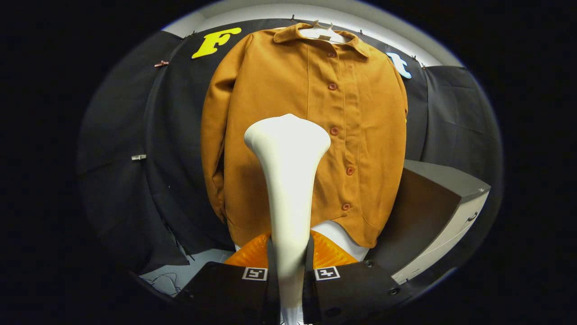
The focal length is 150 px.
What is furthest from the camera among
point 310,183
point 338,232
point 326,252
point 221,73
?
point 338,232

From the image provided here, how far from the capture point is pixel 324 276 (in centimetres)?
5.8

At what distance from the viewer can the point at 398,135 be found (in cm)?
23.1

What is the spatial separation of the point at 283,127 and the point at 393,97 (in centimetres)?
27.6

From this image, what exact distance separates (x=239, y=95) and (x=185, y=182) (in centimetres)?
68.6

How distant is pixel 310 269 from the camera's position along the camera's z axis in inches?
2.81

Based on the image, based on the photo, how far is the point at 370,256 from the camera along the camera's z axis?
0.294m

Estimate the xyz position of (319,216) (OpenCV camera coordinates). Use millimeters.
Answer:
(51, 102, 259)

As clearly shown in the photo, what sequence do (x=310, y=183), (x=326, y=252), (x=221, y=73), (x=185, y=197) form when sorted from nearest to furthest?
(x=326, y=252) → (x=310, y=183) → (x=221, y=73) → (x=185, y=197)

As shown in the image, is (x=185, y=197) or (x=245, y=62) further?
(x=185, y=197)

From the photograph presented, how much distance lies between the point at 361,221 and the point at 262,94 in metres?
0.331

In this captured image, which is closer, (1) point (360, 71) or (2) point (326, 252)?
(2) point (326, 252)

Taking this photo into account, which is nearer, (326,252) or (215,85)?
(326,252)

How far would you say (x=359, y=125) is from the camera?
0.235 m

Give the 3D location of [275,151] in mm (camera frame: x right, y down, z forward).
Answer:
(-13, -16, 115)

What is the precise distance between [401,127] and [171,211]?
1229 mm

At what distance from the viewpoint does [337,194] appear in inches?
9.73

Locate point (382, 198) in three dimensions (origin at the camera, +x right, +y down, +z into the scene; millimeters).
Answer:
(180, 68, 251)

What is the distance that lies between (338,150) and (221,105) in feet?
0.727

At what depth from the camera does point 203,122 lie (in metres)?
0.219

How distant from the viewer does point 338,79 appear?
0.709 ft

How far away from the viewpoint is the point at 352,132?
0.237 m

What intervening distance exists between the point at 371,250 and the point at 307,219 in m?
0.343
